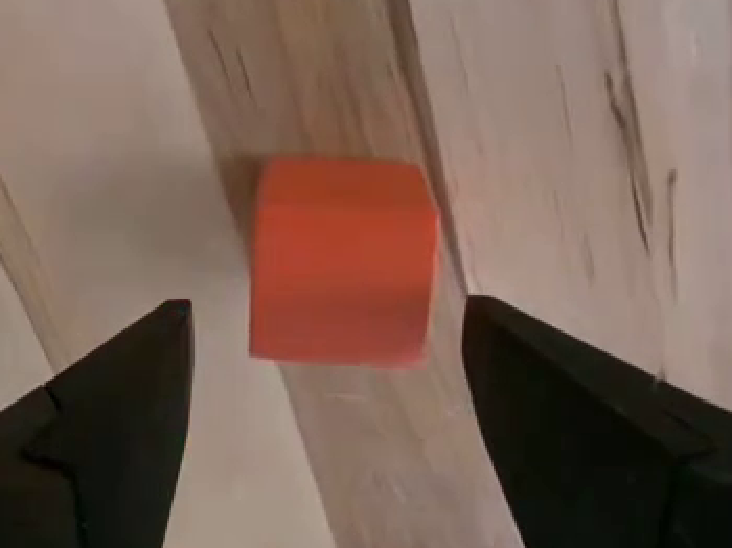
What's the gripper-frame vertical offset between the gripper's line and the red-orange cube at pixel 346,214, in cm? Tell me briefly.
Looks like 1.7 cm up.

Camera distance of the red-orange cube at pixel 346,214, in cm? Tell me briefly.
Roughly 10.9 cm.

